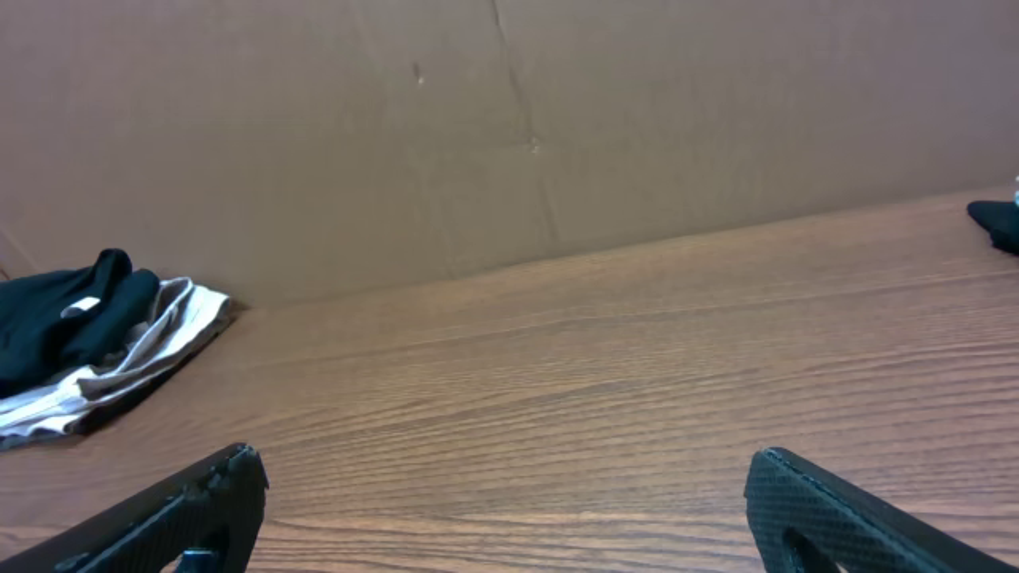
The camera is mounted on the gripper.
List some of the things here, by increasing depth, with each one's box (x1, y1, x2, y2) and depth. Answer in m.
black folded cloth: [968, 201, 1019, 255]; 0.437 m
black folded cloth: [0, 250, 159, 398]; 0.592 m
white striped cloth: [0, 277, 229, 439]; 0.694 m

